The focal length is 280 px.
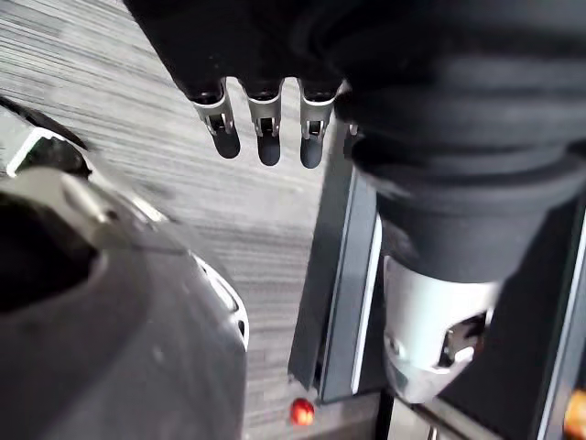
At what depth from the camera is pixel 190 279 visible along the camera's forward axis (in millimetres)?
181

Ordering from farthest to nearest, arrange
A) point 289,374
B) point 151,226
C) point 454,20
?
point 289,374 > point 151,226 > point 454,20

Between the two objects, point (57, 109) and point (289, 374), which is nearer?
point (57, 109)

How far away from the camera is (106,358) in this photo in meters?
0.11

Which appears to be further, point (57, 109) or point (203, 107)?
point (57, 109)

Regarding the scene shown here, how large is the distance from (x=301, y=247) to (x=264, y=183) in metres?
0.19

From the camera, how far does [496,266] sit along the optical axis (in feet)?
0.24

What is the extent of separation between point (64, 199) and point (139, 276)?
5.6 cm

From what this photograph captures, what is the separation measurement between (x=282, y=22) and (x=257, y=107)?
9.0cm

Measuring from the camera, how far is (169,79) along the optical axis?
54.3cm

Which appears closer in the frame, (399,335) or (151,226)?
(399,335)

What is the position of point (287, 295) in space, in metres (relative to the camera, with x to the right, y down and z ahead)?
(-0.036, 0.173, 0.714)

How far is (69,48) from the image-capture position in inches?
18.32

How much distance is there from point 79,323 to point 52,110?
0.54 meters

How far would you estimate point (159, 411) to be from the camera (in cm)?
11.3

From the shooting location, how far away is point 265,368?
69.7cm

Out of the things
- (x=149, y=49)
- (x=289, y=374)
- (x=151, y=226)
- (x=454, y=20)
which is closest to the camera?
(x=454, y=20)

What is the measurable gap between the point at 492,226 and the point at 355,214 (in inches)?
22.41

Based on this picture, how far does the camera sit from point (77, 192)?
0.501 ft

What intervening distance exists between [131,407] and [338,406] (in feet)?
2.83

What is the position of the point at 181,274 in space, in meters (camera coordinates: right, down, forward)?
(-0.076, 0.029, 0.176)

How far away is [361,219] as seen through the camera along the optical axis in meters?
0.64

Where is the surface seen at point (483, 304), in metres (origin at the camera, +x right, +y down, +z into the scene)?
(0.053, 0.022, 0.081)
